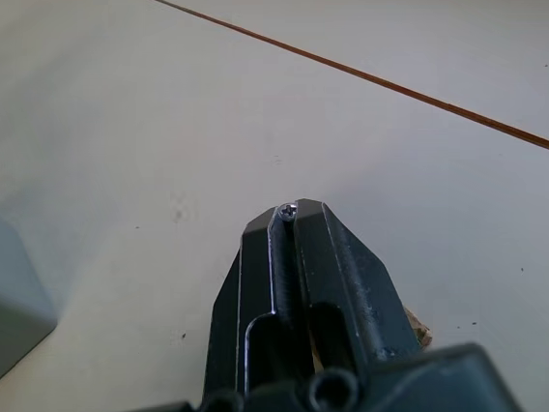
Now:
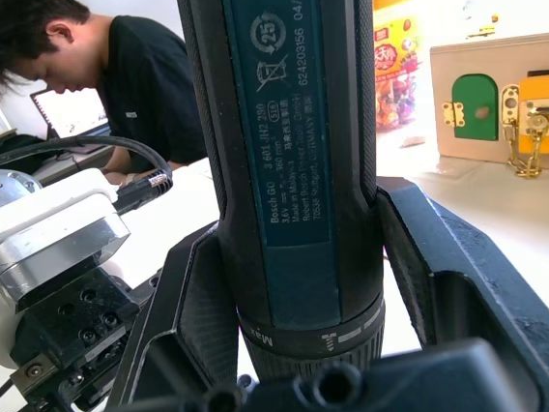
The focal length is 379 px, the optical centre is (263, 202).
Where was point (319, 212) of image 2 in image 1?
moved
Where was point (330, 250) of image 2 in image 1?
moved
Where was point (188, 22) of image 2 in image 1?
moved
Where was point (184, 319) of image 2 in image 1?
on the gripper
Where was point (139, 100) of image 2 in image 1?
out of view
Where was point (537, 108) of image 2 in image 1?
out of view
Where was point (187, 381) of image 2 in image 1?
on the gripper
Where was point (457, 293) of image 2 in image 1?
on the gripper
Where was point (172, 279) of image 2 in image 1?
on the gripper
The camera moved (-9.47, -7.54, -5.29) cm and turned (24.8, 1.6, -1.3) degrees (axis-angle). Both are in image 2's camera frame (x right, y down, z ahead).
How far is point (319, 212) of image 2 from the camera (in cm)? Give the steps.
In image 1: it moved, so can't triangulate
Depth ≈ 6.9 cm
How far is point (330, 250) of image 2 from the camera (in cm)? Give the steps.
In image 1: it moved, so can't triangulate
Depth ≈ 7.2 cm
